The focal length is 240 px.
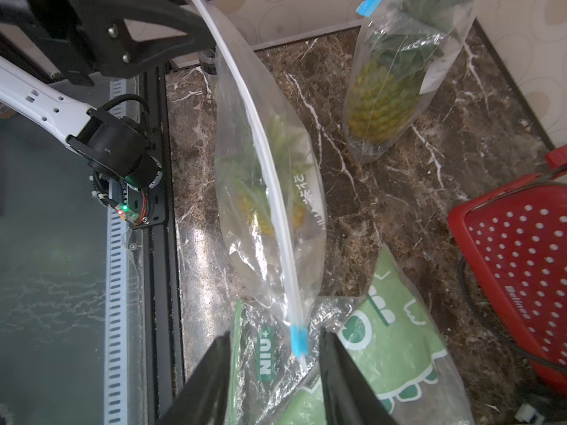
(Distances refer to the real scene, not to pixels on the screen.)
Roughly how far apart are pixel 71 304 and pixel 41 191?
9.28 inches

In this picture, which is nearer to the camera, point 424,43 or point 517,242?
point 424,43

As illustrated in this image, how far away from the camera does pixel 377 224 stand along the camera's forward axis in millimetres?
430

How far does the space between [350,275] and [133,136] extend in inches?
15.83

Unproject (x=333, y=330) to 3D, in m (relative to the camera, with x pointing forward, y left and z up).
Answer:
(0.382, -0.079, -0.174)

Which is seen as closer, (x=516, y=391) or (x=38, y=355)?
(x=516, y=391)

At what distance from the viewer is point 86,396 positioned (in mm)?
365

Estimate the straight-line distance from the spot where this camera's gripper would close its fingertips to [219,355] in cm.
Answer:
2.5

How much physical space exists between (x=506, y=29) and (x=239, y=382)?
0.83 metres

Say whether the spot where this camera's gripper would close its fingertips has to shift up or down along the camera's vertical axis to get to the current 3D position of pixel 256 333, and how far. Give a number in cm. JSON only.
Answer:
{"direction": "down", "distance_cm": 13.2}

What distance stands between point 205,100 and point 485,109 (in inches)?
22.63

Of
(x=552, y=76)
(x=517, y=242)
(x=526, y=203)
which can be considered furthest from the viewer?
(x=552, y=76)

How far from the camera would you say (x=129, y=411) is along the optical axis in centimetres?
35.9

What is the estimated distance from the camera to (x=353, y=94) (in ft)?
1.32

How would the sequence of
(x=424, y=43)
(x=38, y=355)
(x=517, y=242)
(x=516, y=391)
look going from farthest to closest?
(x=38, y=355) > (x=516, y=391) > (x=517, y=242) > (x=424, y=43)

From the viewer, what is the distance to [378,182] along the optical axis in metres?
0.45

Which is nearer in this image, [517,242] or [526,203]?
[526,203]

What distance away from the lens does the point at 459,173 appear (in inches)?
17.77

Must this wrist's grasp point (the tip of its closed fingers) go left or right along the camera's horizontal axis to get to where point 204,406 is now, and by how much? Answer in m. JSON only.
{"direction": "left", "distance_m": 0.018}

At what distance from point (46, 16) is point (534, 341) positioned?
0.59 metres

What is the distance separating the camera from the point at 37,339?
38.9cm

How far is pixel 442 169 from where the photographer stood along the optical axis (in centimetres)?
45.5

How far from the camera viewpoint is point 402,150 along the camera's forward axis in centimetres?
46.9

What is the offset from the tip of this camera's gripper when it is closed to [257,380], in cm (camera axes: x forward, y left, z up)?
(27.2, 3.8, -19.1)

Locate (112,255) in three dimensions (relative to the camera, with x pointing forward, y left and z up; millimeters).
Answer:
(426, 316, -74)

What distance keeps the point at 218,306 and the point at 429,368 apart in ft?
0.98

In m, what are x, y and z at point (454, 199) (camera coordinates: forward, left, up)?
(0.438, -0.304, 0.021)
